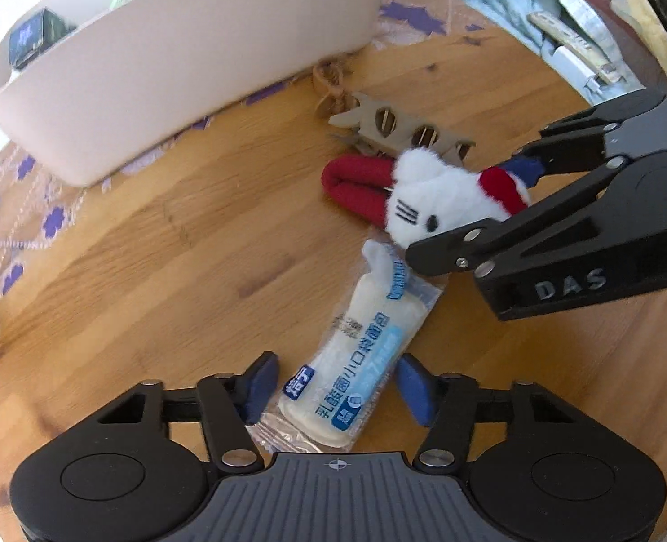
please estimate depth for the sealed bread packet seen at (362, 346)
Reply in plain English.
Approximately 134 millimetres.
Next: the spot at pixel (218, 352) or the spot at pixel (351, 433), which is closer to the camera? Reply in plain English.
Going with the spot at pixel (351, 433).
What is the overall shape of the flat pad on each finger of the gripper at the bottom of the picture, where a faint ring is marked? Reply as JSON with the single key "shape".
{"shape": "rounded"}
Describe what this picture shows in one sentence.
A black gripper with blue tips is positioned around a clear-wrapped white item with blue print on a wooden table, while another black gripper marked DAS reaches in from the right next to a small white and red plush item, near a hair clip and a white container.
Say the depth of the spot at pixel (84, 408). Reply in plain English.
It's about 145 millimetres away.
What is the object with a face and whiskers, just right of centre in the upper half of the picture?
a plush hair tie
